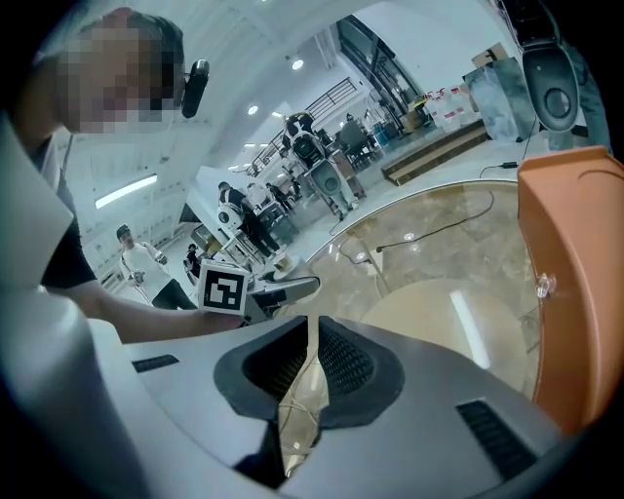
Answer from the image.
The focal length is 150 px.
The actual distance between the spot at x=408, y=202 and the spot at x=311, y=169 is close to 1.60 meters.
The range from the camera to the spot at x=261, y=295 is 0.20 meters.
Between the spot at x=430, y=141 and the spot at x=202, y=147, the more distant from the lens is the spot at x=202, y=147.
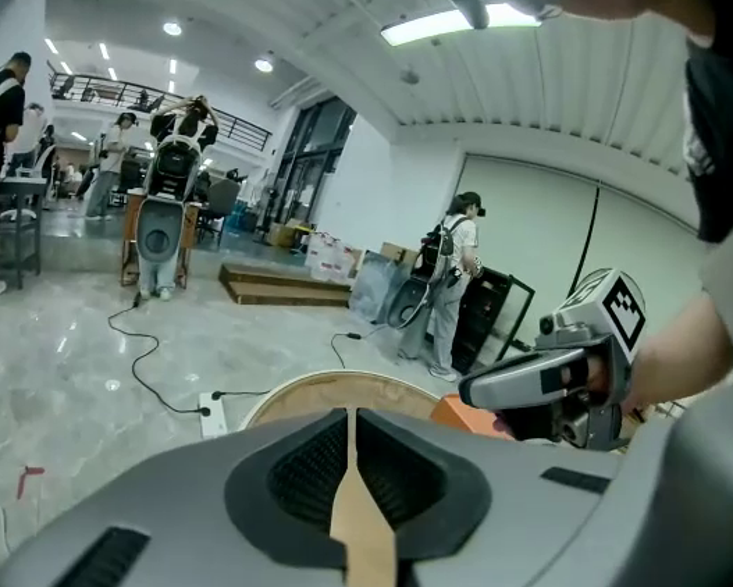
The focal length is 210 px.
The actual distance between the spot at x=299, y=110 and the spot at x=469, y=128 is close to 6.40 meters.
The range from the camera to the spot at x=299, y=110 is 5.73 meters.
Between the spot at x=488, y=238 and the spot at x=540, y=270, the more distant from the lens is the spot at x=488, y=238.
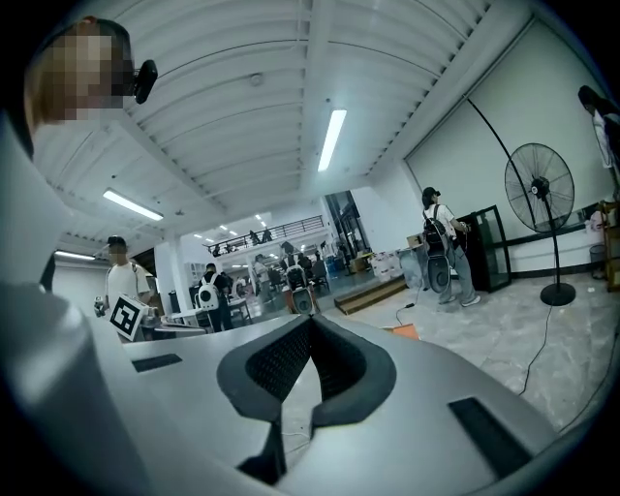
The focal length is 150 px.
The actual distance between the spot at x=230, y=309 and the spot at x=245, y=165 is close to 2.64 meters.
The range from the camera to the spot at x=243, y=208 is 3.30 meters.
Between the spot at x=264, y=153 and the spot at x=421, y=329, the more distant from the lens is the spot at x=264, y=153.
